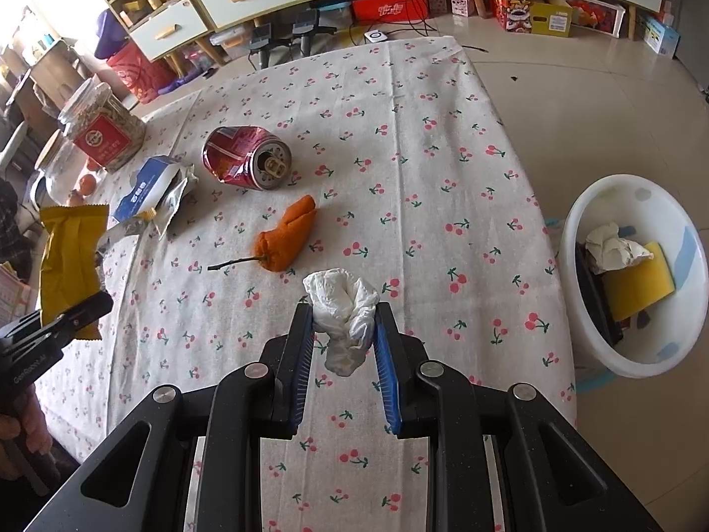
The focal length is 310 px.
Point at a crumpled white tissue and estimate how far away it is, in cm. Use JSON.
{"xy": [345, 312], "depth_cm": 11.4}
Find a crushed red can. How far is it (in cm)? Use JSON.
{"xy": [244, 157], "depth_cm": 27.4}
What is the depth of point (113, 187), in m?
0.39
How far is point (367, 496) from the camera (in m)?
0.15
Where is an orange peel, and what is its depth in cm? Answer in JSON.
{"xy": [287, 239], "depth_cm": 23.4}
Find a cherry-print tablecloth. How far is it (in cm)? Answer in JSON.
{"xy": [442, 192], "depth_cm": 23.5}
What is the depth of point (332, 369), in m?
0.11
